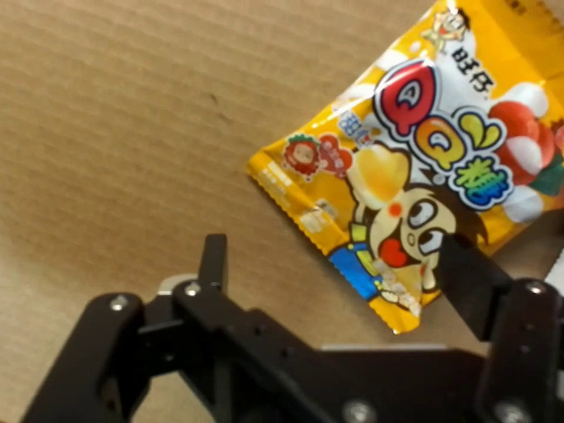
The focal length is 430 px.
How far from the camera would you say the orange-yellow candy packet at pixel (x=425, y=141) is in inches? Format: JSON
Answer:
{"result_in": 6.2}
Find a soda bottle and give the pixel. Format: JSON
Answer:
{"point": null}
